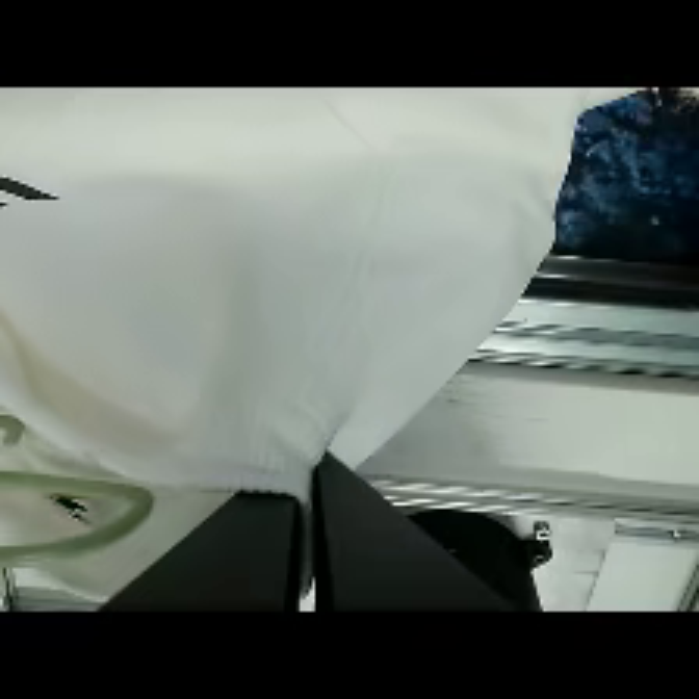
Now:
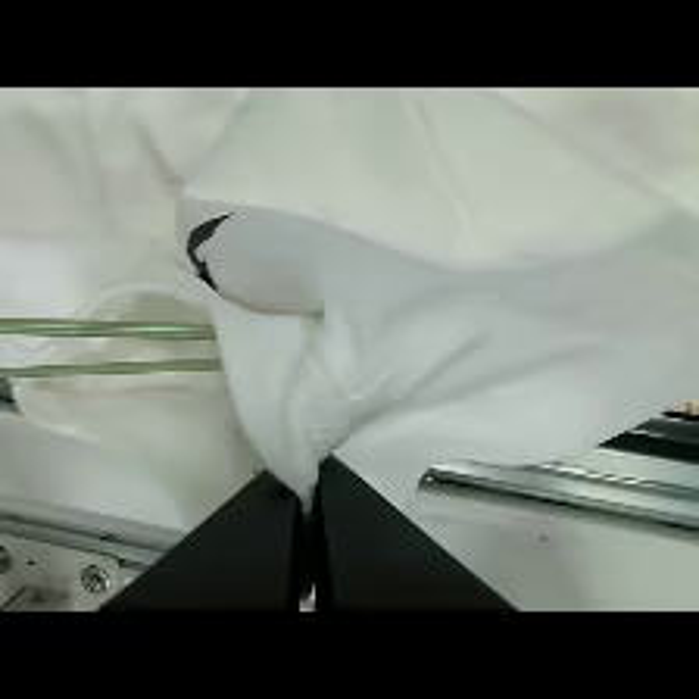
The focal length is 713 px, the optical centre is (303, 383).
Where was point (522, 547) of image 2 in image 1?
[432, 414]
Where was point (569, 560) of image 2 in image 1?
[481, 421]
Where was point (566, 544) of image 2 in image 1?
[478, 406]
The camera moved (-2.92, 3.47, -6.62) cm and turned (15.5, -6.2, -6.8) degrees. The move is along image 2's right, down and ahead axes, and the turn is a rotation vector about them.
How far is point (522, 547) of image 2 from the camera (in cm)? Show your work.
Match in image 1: (432, 414)
Lens distortion: small
With the camera's turn undone = (432, 414) rotated by (-15.5, 6.2, 6.8) degrees = (506, 639)
Shift in y = 639 - 547 = 92 px
Pixels from centre = 639 - 383 = 256 px
Depth = (focal length · move down - pixels from centre · move ahead) / shift = (713 · 3.47 - 256 · (-6.62)) / 92 = (2474.11 - (-1694.72)) / 92 = 4168.83 / 92 = 45.3 cm
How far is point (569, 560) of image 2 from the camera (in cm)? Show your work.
Match in image 1: (481, 421)
Lens distortion: small
With the camera's turn undone = (481, 421) rotated by (-15.5, 6.2, 6.8) degrees = (561, 655)
Shift in y = 655 - 560 = 95 px
Pixels from centre = 655 - 383 = 272 px
Depth = (focal length · move down - pixels from centre · move ahead) / shift = (713 · 3.47 - 272 · (-6.62)) / 95 = (2474.11 - (-1800.64)) / 95 = 4274.75 / 95 = 45.0 cm
